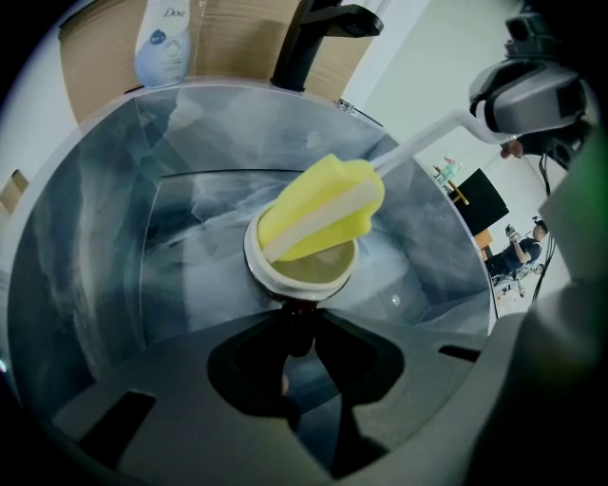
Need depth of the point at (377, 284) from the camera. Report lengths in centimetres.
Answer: 19 cm
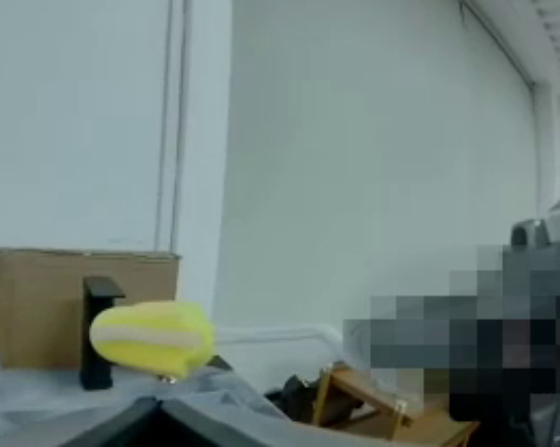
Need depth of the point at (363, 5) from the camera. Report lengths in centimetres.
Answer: 128 cm
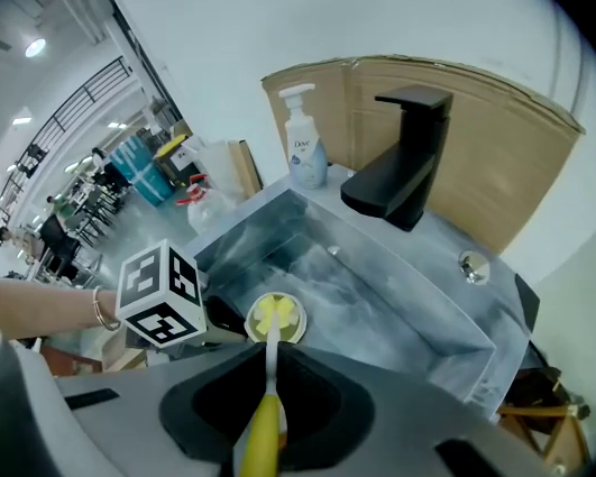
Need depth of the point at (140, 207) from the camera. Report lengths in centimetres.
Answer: 206 cm
